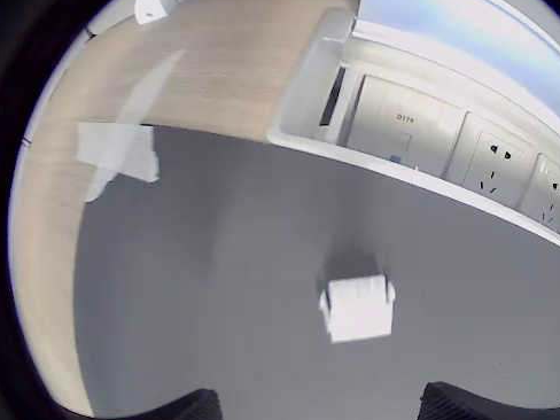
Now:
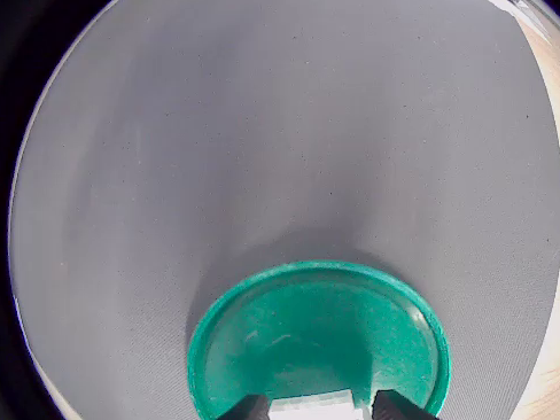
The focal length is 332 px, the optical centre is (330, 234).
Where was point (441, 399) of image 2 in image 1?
out of view
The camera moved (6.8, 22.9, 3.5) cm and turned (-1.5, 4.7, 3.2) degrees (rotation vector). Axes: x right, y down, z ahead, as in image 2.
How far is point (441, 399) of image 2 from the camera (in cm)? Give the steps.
Same point in image 1: out of view, so can't triangulate
Depth ~ 9.2 cm
